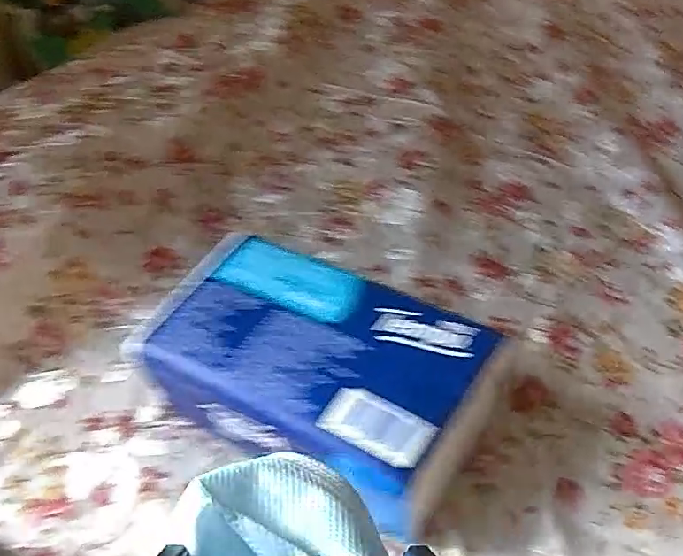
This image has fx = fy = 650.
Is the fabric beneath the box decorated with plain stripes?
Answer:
No, the fabric has a floral pattern rather than stripes.
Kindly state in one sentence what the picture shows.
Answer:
The picture shows a blue carton lying on a floral-patterned cloth, with a pale, textured object at the lower edge of the frame.
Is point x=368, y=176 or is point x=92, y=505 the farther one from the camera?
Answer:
Point x=368, y=176.
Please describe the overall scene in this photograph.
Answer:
A blue box with white lettering and a white barcode label rests on light-coloured fabric with a floral print in reds and yellows. A pale, textured object protrudes into the bottom of the frame in front of the box. The image is somewhat blurred, and a patch of green and yellow is visible in the upper left corner.
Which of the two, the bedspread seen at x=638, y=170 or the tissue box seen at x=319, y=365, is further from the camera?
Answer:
The bedspread.
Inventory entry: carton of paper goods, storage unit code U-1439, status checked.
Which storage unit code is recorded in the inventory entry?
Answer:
U-1439
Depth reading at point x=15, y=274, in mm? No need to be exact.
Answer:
373mm.
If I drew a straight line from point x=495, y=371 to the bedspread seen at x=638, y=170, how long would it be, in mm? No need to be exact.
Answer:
285mm.
